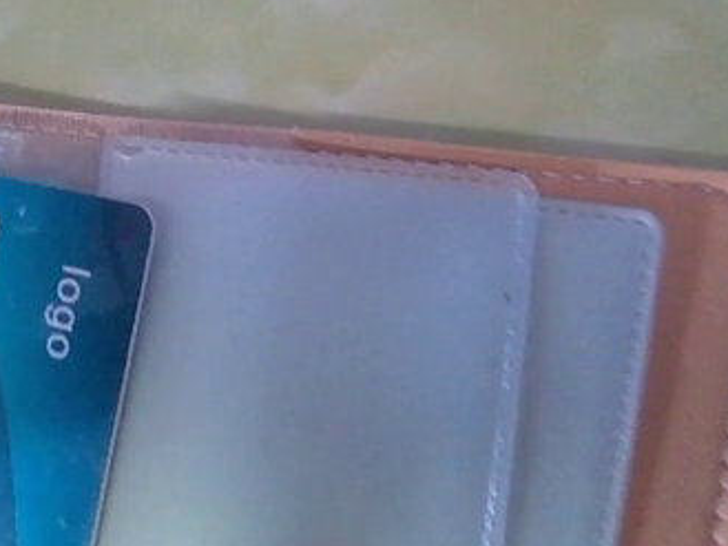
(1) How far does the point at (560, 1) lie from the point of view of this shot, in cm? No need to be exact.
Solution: 11
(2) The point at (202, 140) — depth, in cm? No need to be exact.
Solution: 12
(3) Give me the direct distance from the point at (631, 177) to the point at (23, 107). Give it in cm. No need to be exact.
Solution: 8
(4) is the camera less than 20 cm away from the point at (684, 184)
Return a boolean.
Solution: True
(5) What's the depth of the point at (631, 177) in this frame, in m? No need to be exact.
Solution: 0.11
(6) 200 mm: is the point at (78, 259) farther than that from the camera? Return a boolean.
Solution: False
